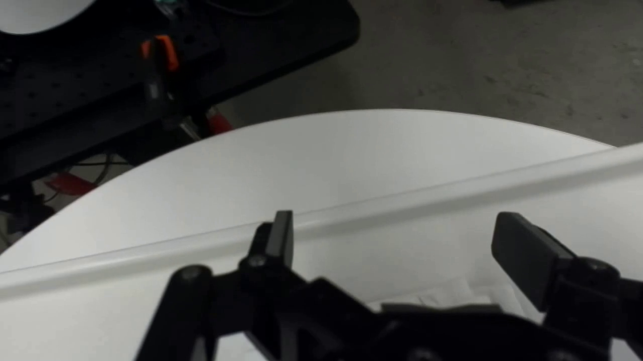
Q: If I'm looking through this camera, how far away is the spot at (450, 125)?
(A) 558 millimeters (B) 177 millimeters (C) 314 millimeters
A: (C)
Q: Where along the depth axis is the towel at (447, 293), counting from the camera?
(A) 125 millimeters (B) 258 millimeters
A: (B)
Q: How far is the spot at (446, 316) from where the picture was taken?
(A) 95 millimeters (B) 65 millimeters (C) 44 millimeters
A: (A)
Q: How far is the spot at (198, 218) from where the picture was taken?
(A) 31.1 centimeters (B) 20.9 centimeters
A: (A)
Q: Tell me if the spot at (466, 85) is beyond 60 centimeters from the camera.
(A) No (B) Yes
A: (B)
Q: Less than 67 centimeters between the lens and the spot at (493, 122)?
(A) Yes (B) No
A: (A)
